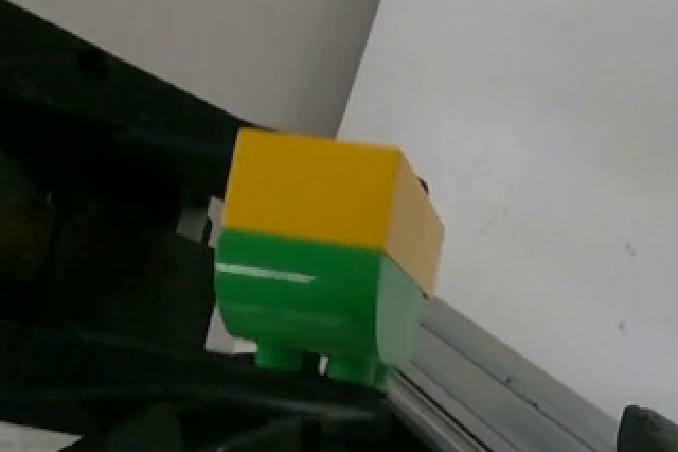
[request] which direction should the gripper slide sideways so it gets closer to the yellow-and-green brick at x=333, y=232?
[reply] left
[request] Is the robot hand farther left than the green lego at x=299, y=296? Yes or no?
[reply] no
